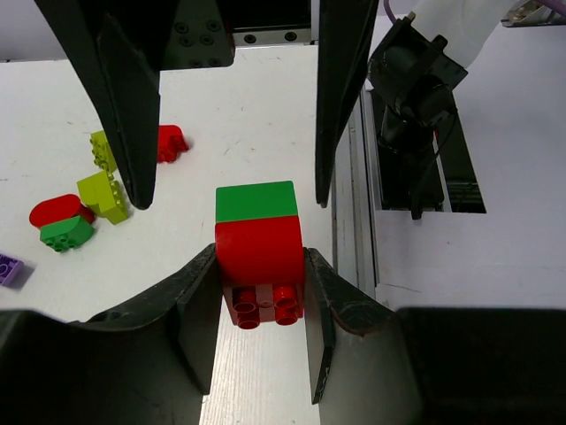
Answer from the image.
Which of these is tinier in real life, the green brick at pixel 263,199 or the green lego at pixel 64,235?
the green brick
Getting the green lego at pixel 64,235 to the green brick at pixel 263,199 means moving it which way on screen, right or left?
right
in terms of distance from the camera, is the green lego at pixel 64,235 farther or closer than the green brick at pixel 263,199?
farther
